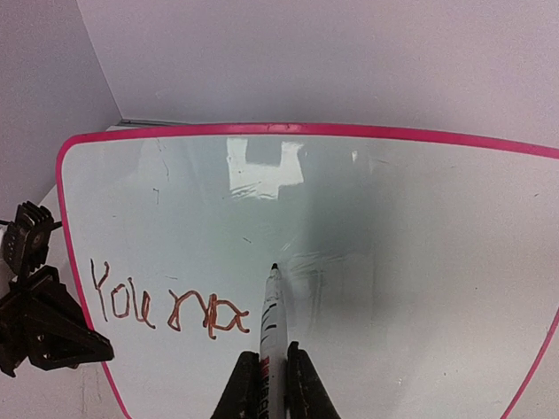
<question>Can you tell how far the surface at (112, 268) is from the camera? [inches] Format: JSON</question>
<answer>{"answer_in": 7.0}</answer>
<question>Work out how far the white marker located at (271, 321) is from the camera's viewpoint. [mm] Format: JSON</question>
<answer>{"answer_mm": 110}</answer>
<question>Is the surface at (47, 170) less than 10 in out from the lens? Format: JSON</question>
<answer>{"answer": false}</answer>
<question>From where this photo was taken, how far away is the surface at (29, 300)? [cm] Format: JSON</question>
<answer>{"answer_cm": 18.2}</answer>
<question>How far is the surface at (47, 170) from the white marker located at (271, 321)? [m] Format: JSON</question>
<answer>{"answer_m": 0.687}</answer>
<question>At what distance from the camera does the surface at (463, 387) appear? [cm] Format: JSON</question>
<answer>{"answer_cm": 16.4}</answer>
